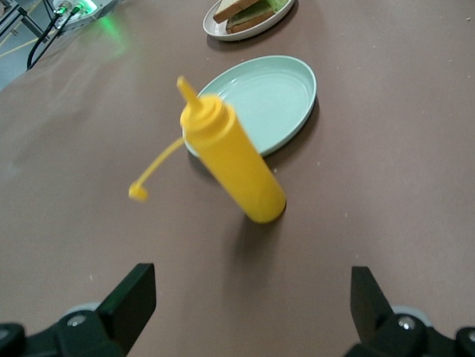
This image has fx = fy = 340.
Prompt: Moving the bottle so it sits at the plate at pixel (215,29): farther from the camera, or closer to the camera?
Response: farther

Prompt: Is the bottle wider than what fits between fingers that open to 20 mm? Reply YES or NO.
Response: YES

Prompt: Up or down in the image: which way must the bottle move to reach the plate at pixel (215,29)?
Response: up

